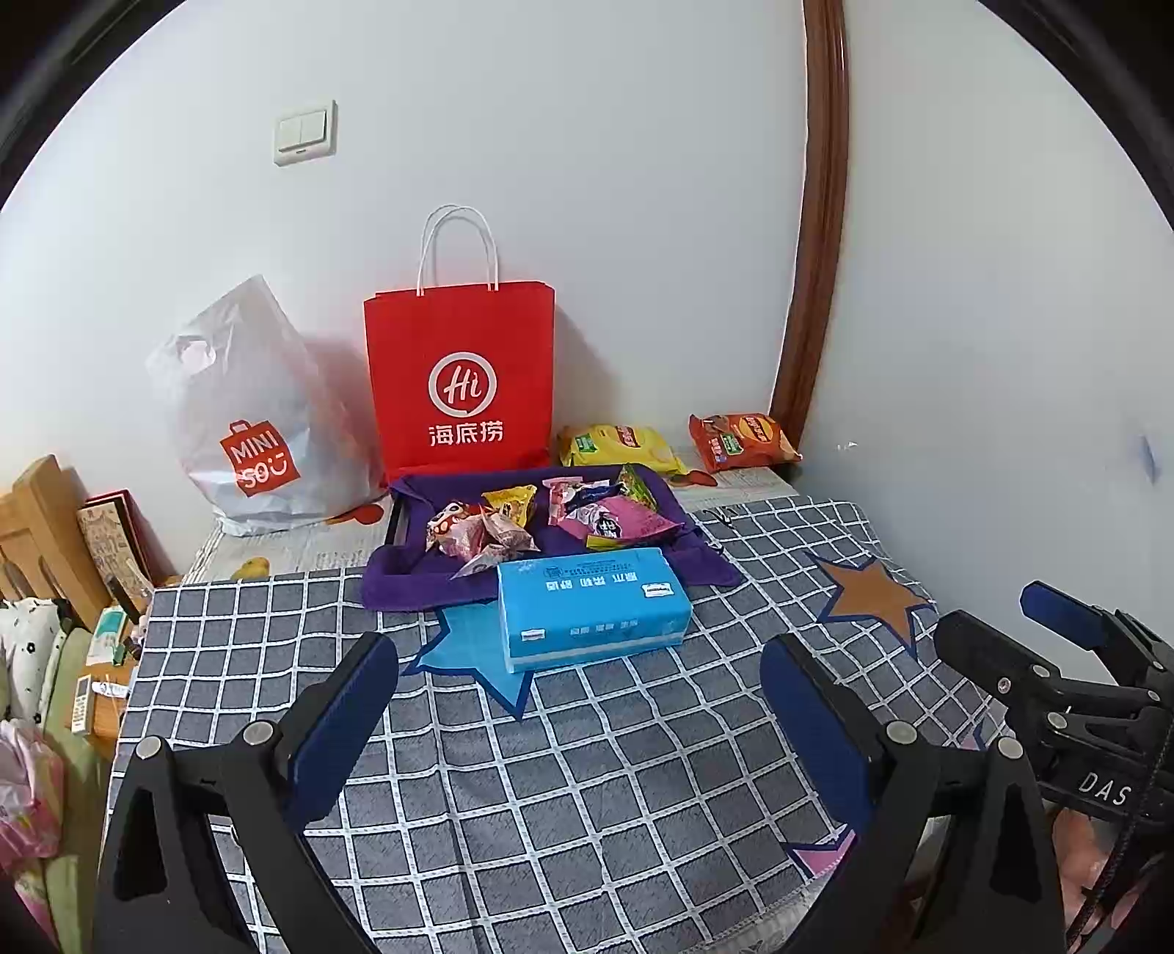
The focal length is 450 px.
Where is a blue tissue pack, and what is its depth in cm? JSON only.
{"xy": [585, 607], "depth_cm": 35.6}
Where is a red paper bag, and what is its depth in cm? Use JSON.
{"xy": [462, 359], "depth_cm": 50.9}
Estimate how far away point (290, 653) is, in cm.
34.3
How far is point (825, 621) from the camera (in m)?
0.41
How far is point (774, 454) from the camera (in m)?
0.72
